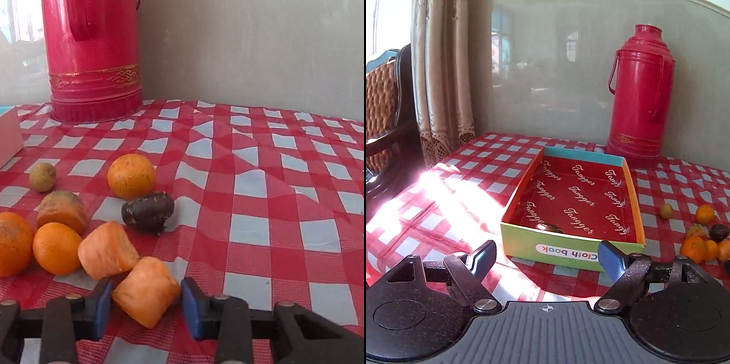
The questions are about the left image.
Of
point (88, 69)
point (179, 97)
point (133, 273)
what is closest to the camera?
point (133, 273)

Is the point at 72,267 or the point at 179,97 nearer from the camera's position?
the point at 72,267

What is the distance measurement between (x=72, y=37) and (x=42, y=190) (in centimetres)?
23.5

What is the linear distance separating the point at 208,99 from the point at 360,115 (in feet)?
0.98

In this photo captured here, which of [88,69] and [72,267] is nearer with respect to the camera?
[72,267]

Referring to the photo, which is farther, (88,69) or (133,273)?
(88,69)

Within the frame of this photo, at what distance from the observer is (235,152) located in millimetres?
321

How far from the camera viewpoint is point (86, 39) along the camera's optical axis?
1.159ft

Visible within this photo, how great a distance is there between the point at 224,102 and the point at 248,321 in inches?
19.08

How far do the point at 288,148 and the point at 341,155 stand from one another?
0.247 feet

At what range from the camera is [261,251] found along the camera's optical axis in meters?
0.19

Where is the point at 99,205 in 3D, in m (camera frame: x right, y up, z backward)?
(-0.067, -0.018, -0.234)

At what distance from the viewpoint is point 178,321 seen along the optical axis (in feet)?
0.47

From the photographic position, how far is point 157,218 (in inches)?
7.67

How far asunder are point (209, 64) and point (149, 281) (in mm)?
441

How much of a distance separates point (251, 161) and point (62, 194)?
0.19 metres

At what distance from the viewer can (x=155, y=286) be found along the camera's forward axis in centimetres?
13.7

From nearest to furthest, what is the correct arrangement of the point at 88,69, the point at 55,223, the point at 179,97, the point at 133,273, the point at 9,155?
the point at 133,273, the point at 55,223, the point at 9,155, the point at 88,69, the point at 179,97

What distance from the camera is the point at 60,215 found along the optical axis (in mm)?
185

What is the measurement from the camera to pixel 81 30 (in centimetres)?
33.8

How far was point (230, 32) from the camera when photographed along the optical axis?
0.46m

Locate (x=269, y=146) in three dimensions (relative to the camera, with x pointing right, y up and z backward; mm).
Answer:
(104, 42, -339)

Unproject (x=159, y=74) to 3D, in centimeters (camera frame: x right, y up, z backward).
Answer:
(-3.7, 19.5, -51.2)
